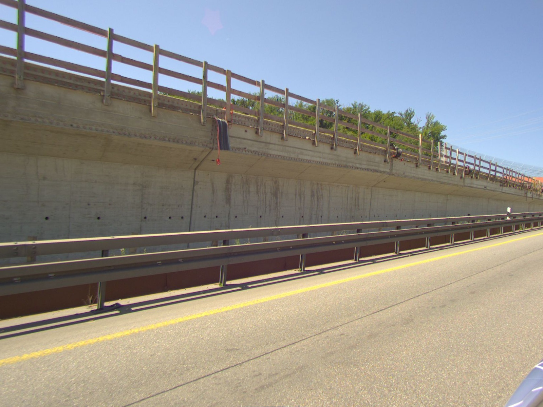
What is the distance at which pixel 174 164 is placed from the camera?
392 inches

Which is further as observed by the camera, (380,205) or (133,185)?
(380,205)

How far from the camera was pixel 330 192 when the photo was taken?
14976 mm

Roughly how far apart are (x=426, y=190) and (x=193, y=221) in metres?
16.2

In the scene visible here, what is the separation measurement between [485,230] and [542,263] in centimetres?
894

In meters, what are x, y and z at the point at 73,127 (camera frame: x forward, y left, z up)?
(7.50, 4.39, 1.63)

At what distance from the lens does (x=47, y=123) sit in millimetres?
7199

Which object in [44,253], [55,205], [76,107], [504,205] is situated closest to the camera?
[44,253]

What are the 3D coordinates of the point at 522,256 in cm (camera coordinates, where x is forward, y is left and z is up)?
(919, -688, -140)

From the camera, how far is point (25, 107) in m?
6.91

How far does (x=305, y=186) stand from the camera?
45.7ft

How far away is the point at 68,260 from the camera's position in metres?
7.15

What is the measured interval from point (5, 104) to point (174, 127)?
3.50m

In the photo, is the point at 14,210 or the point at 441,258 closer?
the point at 14,210

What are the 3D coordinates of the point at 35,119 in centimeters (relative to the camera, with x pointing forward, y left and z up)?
(705, 491, 168)

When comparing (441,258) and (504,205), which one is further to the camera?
(504,205)

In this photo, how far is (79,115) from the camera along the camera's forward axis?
24.7 feet

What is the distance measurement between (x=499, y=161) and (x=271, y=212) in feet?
79.7

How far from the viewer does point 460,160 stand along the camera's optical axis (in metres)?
21.7

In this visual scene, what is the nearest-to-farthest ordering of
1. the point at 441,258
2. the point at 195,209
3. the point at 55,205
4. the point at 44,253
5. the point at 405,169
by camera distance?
the point at 44,253
the point at 55,205
the point at 441,258
the point at 195,209
the point at 405,169

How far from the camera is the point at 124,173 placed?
9.23m

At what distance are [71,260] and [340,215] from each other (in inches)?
440

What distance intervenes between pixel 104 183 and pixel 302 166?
22.2 feet
